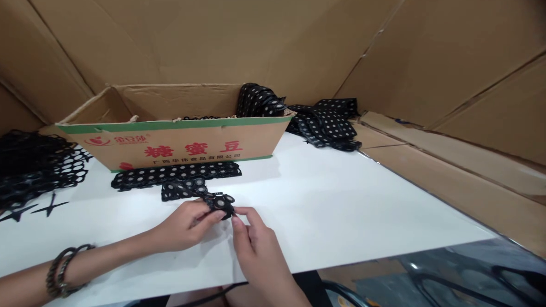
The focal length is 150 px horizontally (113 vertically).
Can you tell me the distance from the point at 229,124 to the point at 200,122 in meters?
0.05

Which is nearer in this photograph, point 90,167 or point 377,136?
point 90,167

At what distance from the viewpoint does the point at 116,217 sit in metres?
0.18

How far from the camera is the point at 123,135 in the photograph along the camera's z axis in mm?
178

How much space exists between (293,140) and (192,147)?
1.131 ft

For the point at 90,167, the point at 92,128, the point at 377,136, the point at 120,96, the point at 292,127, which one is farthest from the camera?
the point at 377,136

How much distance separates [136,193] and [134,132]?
16.5 centimetres

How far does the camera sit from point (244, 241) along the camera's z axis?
184 millimetres

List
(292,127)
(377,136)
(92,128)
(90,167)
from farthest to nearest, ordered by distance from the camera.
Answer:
(377,136)
(292,127)
(90,167)
(92,128)

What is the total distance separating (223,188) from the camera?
0.970 ft

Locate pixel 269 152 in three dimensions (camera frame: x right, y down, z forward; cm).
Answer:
(-1.1, -0.2, 40.0)

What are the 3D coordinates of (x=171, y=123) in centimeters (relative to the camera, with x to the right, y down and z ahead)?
(-16.2, -6.6, 20.2)

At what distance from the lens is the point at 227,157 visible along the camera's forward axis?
13.22 inches

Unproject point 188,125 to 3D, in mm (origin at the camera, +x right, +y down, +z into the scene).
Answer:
(-140, -64, 219)

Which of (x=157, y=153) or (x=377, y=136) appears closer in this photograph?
(x=157, y=153)

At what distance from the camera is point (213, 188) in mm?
286

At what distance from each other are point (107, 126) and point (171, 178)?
0.17 metres

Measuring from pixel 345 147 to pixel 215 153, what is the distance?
0.38 metres

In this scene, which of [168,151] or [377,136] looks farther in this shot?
[377,136]

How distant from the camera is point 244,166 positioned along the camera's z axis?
367 millimetres

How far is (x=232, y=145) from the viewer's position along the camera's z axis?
305mm

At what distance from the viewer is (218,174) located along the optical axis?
1.034ft

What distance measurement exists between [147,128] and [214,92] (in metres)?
0.32
